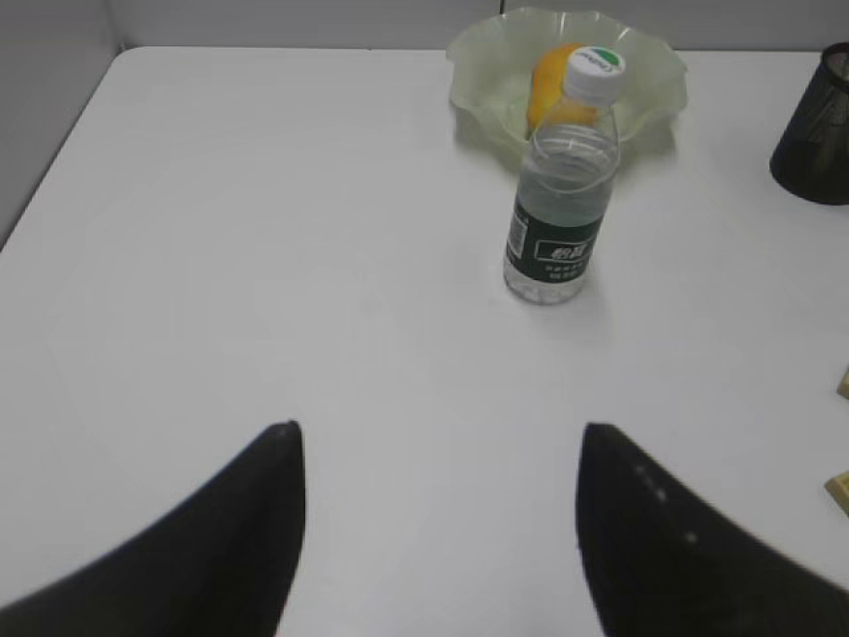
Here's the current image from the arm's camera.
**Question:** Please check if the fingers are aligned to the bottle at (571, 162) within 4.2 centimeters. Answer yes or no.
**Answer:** no

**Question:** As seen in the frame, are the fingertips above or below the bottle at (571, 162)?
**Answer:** below

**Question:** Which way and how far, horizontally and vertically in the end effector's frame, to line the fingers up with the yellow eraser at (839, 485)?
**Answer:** 22 centimeters right and 15 centimeters down

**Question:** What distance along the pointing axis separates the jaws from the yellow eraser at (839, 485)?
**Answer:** approx. 20 centimeters

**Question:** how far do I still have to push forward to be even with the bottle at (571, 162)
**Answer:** approx. 27 centimeters

